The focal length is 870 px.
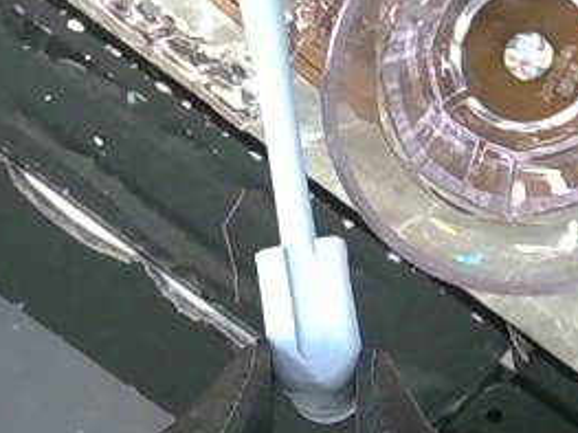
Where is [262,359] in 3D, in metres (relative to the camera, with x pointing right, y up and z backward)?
(-0.004, -0.022, -0.134)

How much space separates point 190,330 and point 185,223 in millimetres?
44

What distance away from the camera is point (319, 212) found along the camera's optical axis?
31.7cm

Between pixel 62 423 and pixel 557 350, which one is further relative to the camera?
pixel 62 423

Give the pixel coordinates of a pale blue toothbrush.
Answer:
(271, 64)

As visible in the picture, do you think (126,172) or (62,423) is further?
(62,423)

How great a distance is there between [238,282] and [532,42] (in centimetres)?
14.4

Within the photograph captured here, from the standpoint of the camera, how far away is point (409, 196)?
0.206 m

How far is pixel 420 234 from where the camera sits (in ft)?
0.638

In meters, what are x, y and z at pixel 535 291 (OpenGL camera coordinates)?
(0.053, -0.016, -0.184)

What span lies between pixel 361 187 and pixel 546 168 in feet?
0.274

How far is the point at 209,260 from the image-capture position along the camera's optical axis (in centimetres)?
33.3

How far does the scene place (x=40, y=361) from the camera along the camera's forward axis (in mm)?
367

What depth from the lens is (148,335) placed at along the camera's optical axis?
34.8 centimetres

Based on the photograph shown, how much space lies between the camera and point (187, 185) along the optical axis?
12.88 inches

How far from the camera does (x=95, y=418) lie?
36.9 centimetres

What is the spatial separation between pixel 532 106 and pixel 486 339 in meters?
0.099
